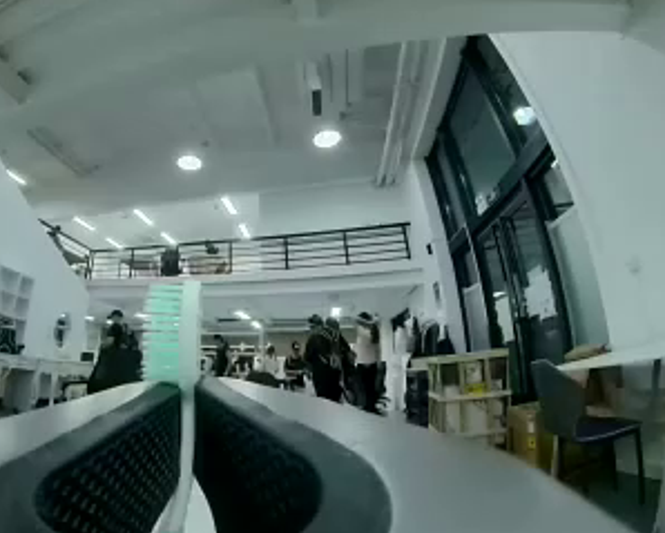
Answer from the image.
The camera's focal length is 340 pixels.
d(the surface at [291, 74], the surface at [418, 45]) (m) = 2.10
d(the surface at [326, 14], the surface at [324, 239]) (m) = 5.72
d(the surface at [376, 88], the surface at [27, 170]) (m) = 8.22
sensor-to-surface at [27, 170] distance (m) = 5.70
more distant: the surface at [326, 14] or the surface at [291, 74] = surface at [291, 74]
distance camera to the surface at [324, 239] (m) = 7.05
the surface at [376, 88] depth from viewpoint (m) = 5.43
